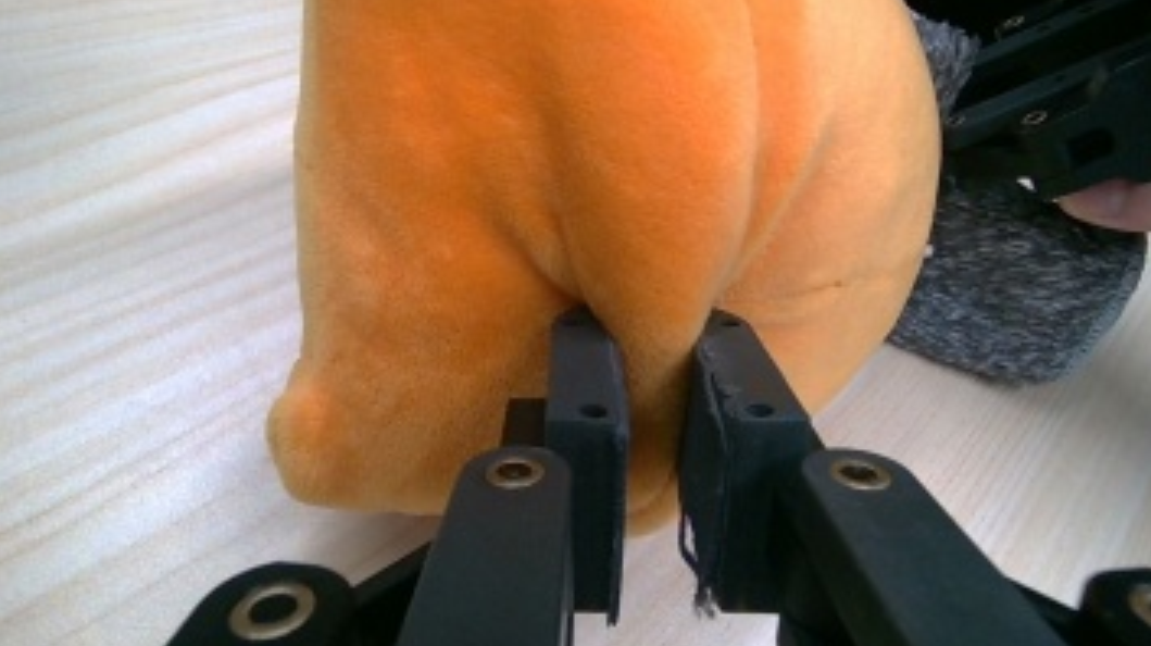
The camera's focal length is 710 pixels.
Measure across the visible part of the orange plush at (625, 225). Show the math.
Real size ≈ 10.5 cm
Opposite edges: (299, 199), (920, 250)
Size in pixels = sqrt((920 - 299)^2 + (250 - 199)^2) = 623 px
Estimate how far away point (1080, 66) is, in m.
0.159
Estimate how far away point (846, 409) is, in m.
0.202
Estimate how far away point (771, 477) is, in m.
0.077
